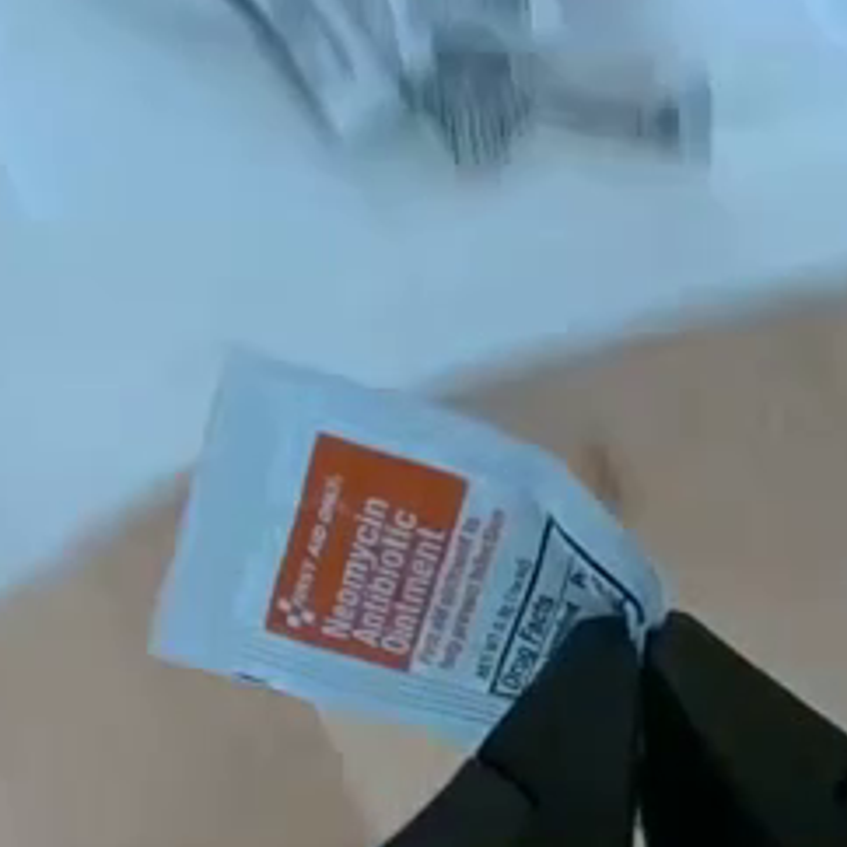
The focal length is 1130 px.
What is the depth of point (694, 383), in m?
0.21
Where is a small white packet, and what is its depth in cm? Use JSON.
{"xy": [397, 547], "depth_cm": 12.1}
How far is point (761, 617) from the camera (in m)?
0.23
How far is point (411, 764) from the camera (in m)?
0.24
